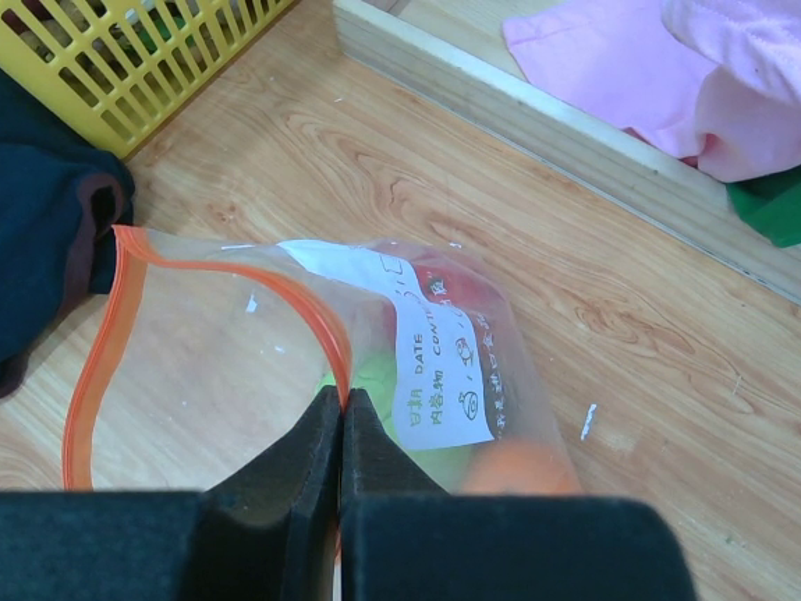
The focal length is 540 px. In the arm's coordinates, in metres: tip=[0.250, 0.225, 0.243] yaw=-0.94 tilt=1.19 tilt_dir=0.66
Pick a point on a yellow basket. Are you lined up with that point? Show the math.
Yellow basket: pixel (113, 66)
Going straight down, the gripper lands at: (383, 467)
Offset right in the image: about -0.188 m
Offset up in the image: about 0.276 m
Image right, in the arm's axes = (cos(yaw), sin(yaw)) = (cos(-0.94), sin(-0.94)) = (0.590, -0.808)
Image up, in the arm's axes = (-sin(yaw), cos(yaw)) = (0.808, 0.590)
Move = offset right * image right + offset up * image up = -0.188 * (0.590, -0.808) + 0.276 * (0.808, 0.590) = (0.112, 0.315) m
Goal = tip + move = (0.250, 0.225) + (0.112, 0.315) = (0.362, 0.540) m
Distance to move = sqrt(0.112^2 + 0.315^2) = 0.334 m
Lined up (within 0.02 m)? 0.334 >= 0.02, so no
